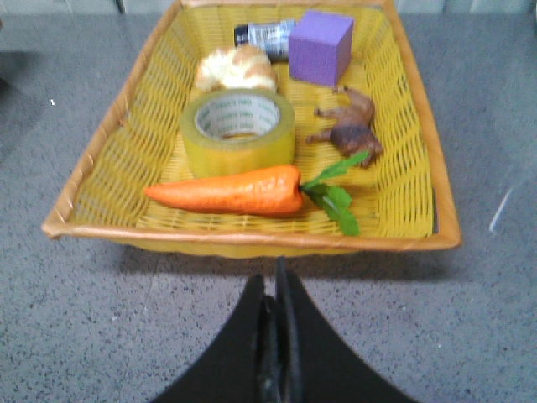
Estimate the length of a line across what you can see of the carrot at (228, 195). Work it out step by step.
True span ≈ 12.2 cm
Edges: (160, 202), (299, 188)
Span in pixels = sqrt((299 - 160)^2 + (202 - 188)^2) = 140 px
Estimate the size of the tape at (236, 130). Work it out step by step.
True span ≈ 10.3 cm
Edges: (183, 139), (294, 121)
Span in pixels = sqrt((294 - 183)^2 + (139 - 121)^2) = 112 px
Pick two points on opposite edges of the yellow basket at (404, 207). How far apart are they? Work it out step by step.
True span ≈ 29.3 cm
Edges: (97, 128), (435, 128)
Span in pixels = 435 - 97 = 338 px
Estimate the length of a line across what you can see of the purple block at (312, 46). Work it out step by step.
True span ≈ 7.7 cm
Edges: (288, 42), (349, 53)
Span in pixels = sqrt((349 - 288)^2 + (53 - 42)^2) = 62 px
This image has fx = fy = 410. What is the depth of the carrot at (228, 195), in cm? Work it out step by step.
Distance = focal length * true span / span in pixels = 410 * 12.2 / 140 = 35.7 cm
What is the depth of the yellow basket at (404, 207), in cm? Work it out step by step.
Distance = focal length * true span / span in pixels = 410 * 29.3 / 338 = 35.5 cm
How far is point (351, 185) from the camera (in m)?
0.393
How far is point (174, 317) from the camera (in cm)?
31.7
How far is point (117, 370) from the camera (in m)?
0.291
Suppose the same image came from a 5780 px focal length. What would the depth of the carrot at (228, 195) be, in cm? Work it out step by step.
Distance = focal length * true span / span in pixels = 5780 * 12.2 / 140 = 503.7 cm
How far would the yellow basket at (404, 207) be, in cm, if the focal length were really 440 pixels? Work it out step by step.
Distance = focal length * true span / span in pixels = 440 * 29.3 / 338 = 38.1 cm
